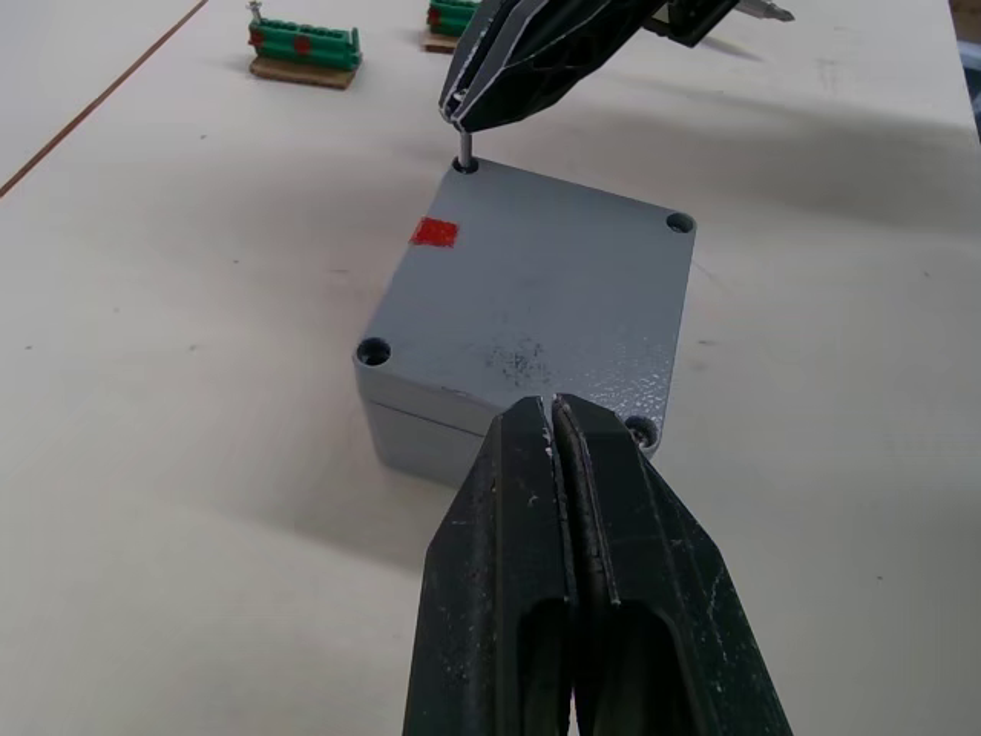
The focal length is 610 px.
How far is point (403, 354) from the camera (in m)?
0.136
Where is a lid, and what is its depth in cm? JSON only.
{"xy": [535, 299], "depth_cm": 14.7}
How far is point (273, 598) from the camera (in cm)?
15.7
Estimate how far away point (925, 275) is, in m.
0.241
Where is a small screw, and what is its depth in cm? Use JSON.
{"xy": [463, 149], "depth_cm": 16.7}
